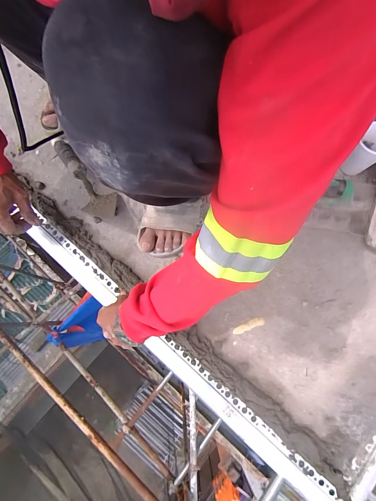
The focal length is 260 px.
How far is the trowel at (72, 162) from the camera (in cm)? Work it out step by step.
Opposite edges: (51, 141), (116, 208)
Real size ≈ 19.8 cm
Size in the image = √((116 − 51)² + (208 − 141)²) = 93 px
Depth = focal length × real size / size in the image = 260 × 19.8 / 93 = 55.4 cm
